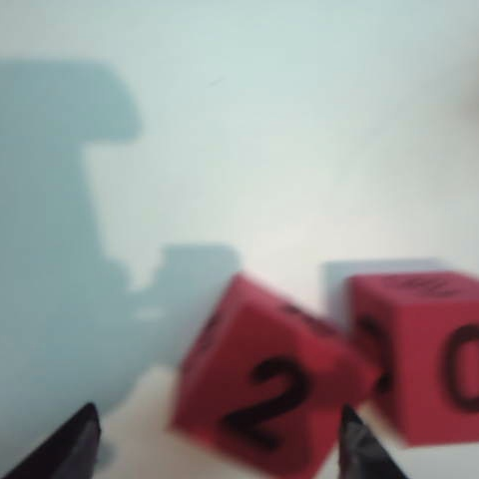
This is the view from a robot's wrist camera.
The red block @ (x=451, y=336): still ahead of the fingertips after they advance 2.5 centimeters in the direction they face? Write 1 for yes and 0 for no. 1
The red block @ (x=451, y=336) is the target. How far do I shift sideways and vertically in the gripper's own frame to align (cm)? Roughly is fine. Right by 7 centimeters and down by 2 centimeters.
